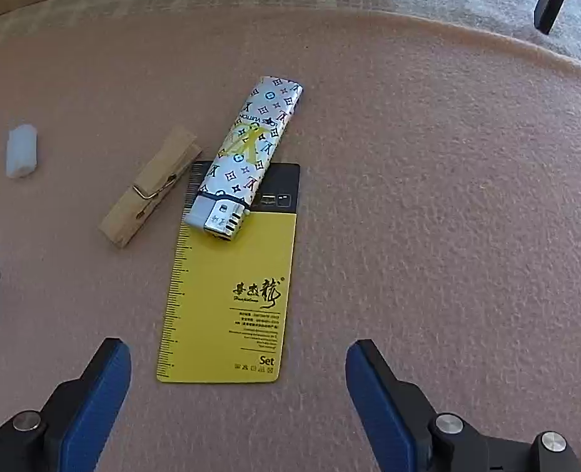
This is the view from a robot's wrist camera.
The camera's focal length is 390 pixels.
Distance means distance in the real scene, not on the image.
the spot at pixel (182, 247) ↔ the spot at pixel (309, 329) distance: 6 centimeters
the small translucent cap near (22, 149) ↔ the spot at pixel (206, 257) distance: 13 centimeters
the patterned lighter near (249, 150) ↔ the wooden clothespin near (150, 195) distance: 5 centimeters
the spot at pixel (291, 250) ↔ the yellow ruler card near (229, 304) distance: 3 centimeters
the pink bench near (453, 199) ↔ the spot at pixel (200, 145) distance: 12 centimeters
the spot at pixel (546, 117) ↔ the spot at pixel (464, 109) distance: 5 centimeters
